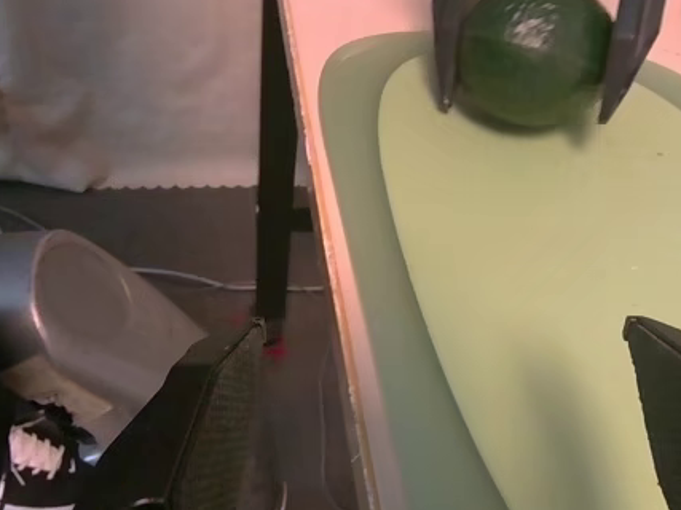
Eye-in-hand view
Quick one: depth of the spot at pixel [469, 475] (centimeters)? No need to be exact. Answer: 16 cm
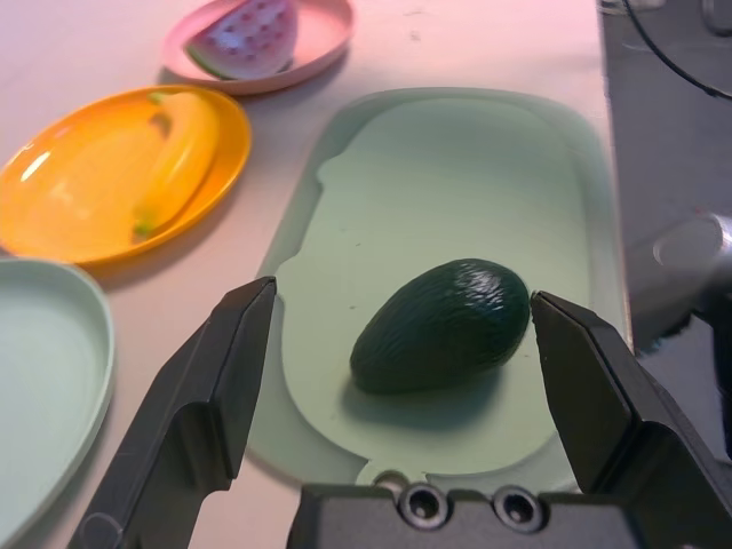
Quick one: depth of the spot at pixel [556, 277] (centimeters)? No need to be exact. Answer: 26 cm
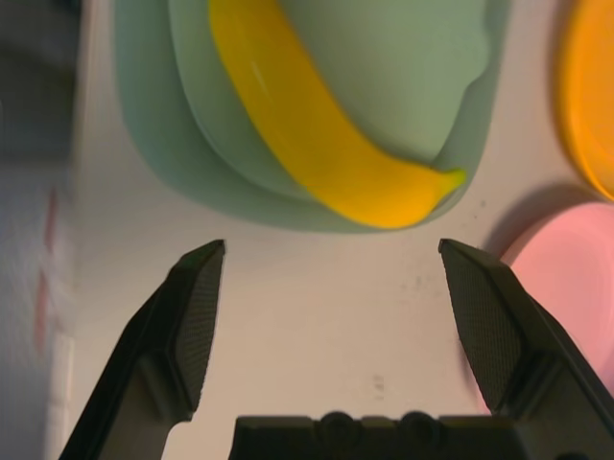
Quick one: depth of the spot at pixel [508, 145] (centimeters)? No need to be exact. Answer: 25 cm
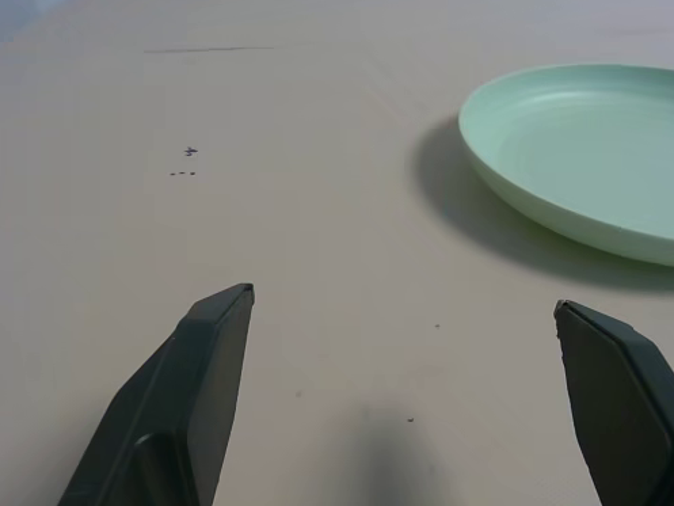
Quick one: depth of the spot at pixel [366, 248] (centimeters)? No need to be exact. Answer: 24 cm
